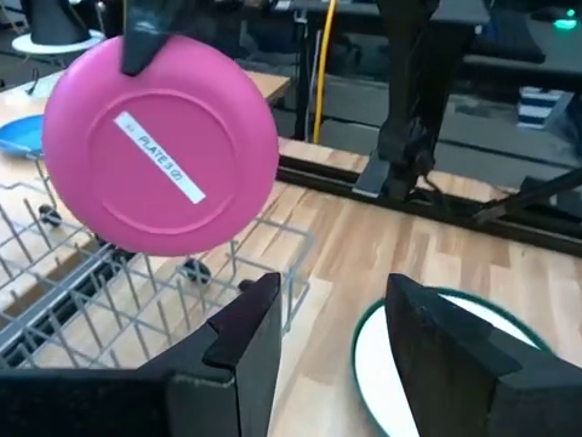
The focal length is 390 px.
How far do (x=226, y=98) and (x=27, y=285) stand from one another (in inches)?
18.16

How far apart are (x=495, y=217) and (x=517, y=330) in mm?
249

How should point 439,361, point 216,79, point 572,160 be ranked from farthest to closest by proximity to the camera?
1. point 572,160
2. point 216,79
3. point 439,361

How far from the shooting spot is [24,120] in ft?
3.134

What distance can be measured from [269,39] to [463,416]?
10.006ft

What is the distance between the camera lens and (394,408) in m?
0.443

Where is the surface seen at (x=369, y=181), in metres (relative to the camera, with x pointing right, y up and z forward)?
(0.154, 0.073, 0.780)

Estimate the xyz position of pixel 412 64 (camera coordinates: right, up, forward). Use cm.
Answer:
(17.5, 22.1, 56.7)

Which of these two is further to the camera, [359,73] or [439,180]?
[359,73]

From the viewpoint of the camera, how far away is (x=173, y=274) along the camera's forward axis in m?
0.578

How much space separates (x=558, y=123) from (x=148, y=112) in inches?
70.48

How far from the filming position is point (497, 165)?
2.202 meters

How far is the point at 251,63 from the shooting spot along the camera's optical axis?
2.939 m

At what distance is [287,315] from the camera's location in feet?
1.731

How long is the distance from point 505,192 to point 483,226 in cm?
13.9

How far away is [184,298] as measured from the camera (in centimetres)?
55.8

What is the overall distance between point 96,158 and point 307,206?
0.492 meters

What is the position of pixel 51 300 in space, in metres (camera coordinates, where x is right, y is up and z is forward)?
(-0.332, -0.113, 0.534)

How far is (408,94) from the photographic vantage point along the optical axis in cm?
59.9

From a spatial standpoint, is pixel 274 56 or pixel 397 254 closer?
pixel 397 254

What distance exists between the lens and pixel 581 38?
1.014 metres

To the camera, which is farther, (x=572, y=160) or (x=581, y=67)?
(x=572, y=160)

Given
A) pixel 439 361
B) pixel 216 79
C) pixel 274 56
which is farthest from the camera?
pixel 274 56
